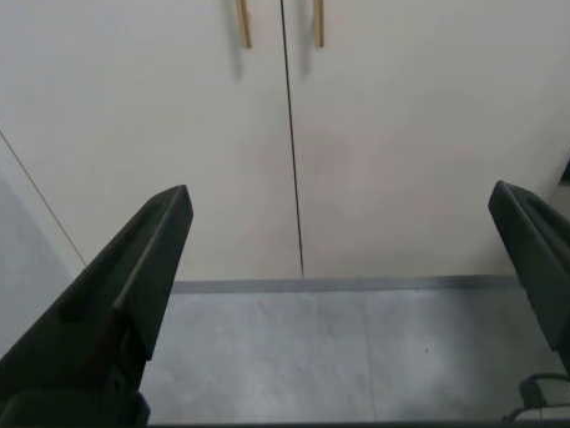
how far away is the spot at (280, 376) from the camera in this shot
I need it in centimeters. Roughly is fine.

About 74 centimeters from the camera.

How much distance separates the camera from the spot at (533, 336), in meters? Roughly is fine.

0.75 meters from the camera.

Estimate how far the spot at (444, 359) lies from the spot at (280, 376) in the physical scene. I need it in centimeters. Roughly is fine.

I'd say 31 centimeters.

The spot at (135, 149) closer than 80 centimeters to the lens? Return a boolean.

true

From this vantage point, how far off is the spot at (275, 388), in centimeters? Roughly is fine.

About 72 centimeters.

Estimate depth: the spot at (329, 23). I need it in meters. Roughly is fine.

That's 0.44 meters.

